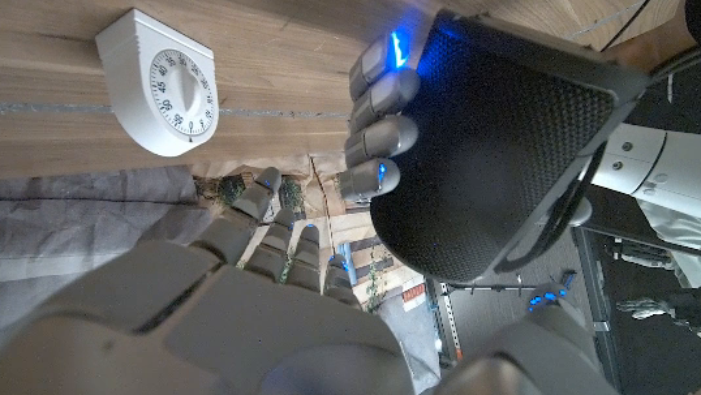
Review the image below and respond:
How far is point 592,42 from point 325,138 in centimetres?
55.3

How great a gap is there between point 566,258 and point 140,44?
239.5cm

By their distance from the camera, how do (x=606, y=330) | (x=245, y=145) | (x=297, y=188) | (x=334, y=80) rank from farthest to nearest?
(x=606, y=330) → (x=297, y=188) → (x=245, y=145) → (x=334, y=80)

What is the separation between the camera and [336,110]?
551 mm

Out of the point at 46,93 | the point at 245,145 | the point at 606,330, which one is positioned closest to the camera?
the point at 46,93

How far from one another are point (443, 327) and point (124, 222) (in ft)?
8.98

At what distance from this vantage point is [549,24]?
1.494 feet

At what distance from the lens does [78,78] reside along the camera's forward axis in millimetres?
253

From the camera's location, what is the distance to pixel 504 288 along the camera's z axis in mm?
2249

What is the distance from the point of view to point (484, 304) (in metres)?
2.39

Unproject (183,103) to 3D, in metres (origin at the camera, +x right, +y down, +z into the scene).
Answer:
(-0.135, -0.070, 0.230)

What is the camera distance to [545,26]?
0.46 metres

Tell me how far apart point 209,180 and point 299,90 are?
0.34 m

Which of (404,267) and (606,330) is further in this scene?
(606,330)

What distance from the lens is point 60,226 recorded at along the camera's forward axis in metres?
0.45

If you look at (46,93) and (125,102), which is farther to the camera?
(46,93)

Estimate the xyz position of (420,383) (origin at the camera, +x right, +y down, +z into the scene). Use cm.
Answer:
(25.4, 63.6, 105.8)

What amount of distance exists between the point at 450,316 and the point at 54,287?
2728mm

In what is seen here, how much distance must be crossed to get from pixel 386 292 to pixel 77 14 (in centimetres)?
96.8

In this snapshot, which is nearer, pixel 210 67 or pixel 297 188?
pixel 210 67

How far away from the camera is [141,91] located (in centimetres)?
20.4

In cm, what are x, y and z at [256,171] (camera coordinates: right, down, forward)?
(-23.9, -5.9, 72.0)

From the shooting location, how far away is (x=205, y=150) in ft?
1.83
